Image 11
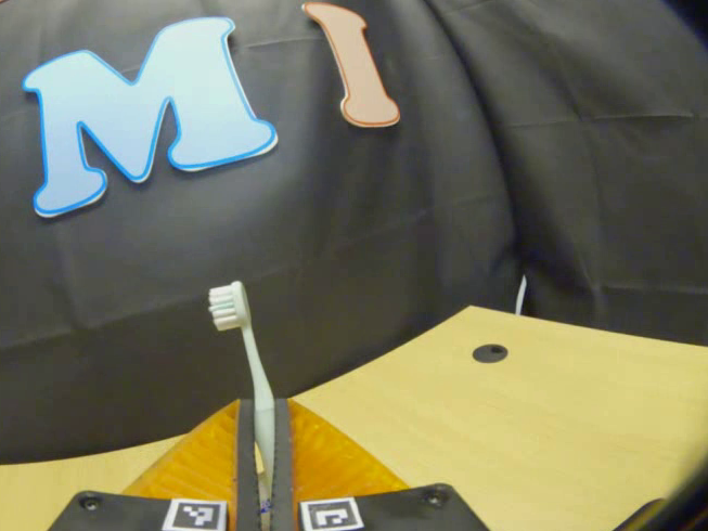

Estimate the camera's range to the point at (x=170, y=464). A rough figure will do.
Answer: 8cm
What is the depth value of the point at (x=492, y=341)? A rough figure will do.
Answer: 47cm
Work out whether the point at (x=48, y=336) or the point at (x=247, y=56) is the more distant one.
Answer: the point at (x=247, y=56)
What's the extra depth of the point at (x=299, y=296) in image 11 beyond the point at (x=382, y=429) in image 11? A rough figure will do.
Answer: 12cm
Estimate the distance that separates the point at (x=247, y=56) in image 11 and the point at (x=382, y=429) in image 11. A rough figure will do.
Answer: 66cm
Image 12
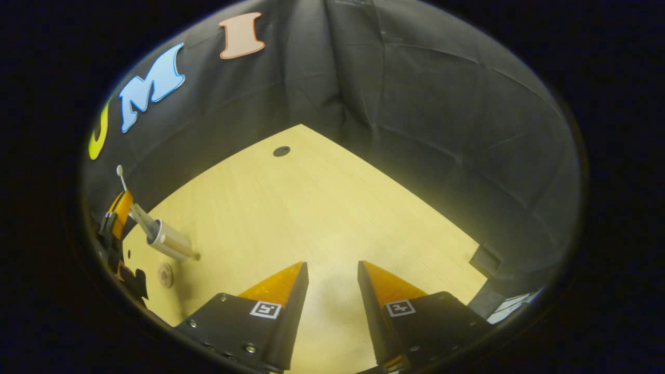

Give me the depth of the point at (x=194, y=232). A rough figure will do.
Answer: 30cm
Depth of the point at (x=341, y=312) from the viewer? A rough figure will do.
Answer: 20cm
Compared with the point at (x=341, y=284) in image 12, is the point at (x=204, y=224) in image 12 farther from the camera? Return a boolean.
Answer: true
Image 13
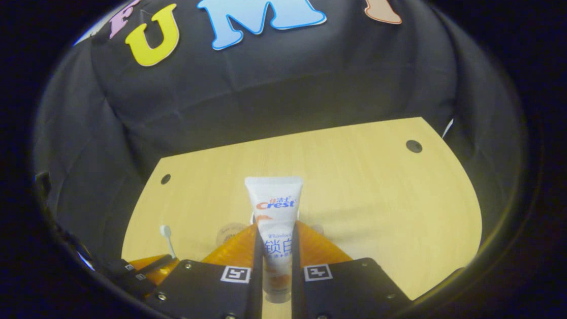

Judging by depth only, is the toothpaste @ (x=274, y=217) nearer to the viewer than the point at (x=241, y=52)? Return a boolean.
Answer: true
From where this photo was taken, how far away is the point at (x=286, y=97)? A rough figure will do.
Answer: 46cm
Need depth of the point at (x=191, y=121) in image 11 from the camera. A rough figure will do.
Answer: 43cm
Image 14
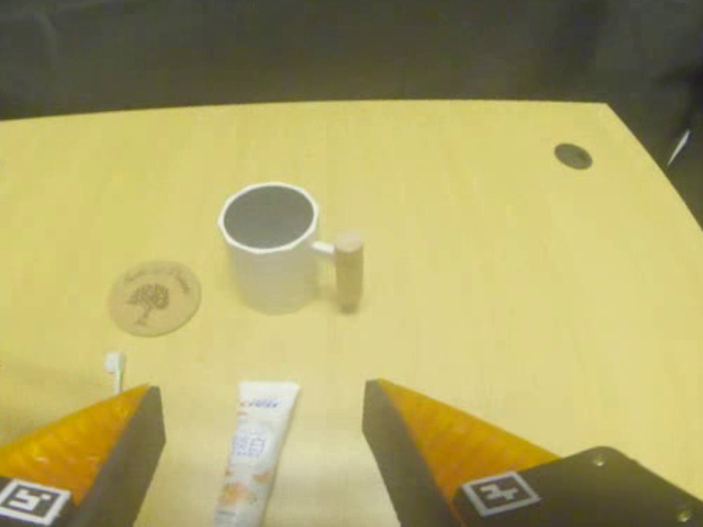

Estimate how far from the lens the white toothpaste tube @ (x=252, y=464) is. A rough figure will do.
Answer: 30cm
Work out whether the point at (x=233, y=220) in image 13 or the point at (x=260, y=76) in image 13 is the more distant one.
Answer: the point at (x=260, y=76) in image 13
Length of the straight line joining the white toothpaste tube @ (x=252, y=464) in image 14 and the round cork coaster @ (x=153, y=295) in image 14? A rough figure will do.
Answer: 20cm
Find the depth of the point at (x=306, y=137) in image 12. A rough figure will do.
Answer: 56cm
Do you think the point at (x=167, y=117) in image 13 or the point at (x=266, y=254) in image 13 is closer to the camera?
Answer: the point at (x=266, y=254) in image 13
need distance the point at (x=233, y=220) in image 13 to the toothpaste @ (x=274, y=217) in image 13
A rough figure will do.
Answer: 27cm
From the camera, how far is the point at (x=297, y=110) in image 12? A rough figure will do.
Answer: 59cm
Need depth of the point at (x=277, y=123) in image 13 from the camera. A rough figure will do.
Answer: 53cm
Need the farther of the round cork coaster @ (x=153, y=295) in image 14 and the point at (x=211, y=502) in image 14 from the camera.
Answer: the round cork coaster @ (x=153, y=295) in image 14
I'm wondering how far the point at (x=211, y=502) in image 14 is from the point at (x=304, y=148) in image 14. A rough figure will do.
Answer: 47cm
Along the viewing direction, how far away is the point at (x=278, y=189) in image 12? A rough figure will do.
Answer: 39cm
